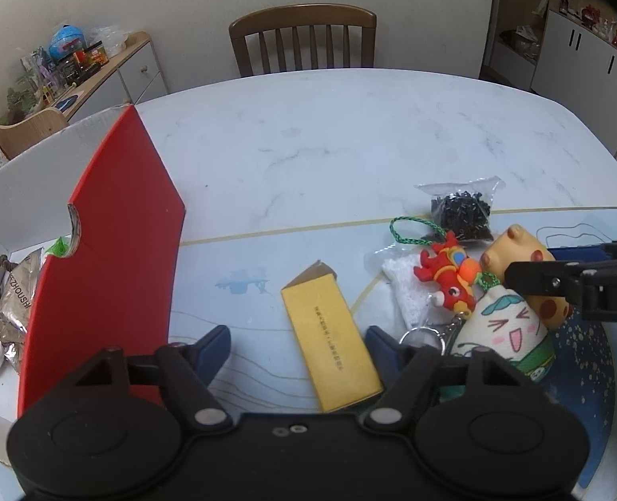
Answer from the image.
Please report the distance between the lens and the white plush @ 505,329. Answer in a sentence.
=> It's roughly 123 mm from the lens.
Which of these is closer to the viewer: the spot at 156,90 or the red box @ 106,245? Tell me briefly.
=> The red box @ 106,245, by the look of it.
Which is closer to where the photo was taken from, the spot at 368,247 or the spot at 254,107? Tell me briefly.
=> The spot at 368,247, I think.
